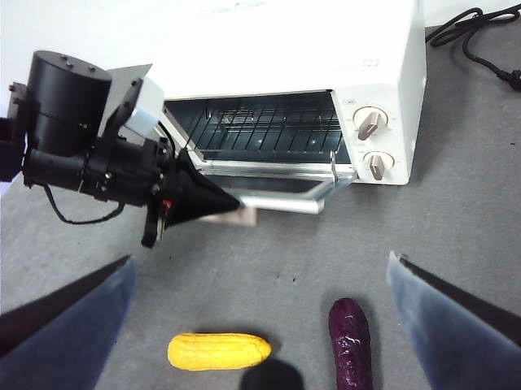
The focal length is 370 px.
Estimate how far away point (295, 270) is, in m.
0.502
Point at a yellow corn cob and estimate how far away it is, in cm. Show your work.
Position in the image: (192, 351)
Edge pixels: (168, 351), (270, 351)
Apparent size = 270 - 168 = 102 px
True size ≈ 12.9 cm
Depth = focal length * true size / apparent size = 370 * 12.9 / 102 = 46.8 cm
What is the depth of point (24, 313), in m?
0.086
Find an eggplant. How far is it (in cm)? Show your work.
Position in the image: (350, 335)
Edge pixels: (333, 347), (370, 342)
Apparent size = sqrt((370 - 333)^2 + (347 - 342)^2) = 37 px
True size ≈ 4.0 cm
Depth = focal length * true size / apparent size = 370 * 4.0 / 37 = 40.0 cm
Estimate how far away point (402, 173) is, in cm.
46.8
